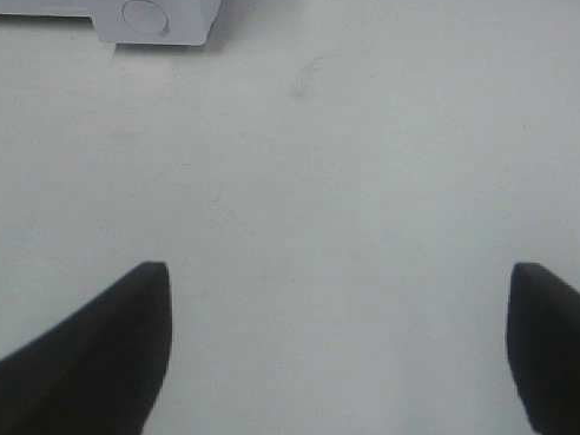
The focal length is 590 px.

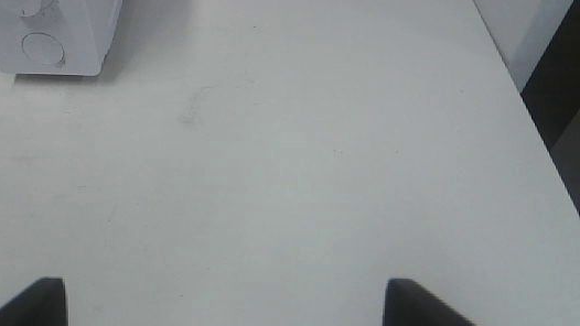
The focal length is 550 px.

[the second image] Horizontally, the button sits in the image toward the left.
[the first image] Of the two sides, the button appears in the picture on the left.
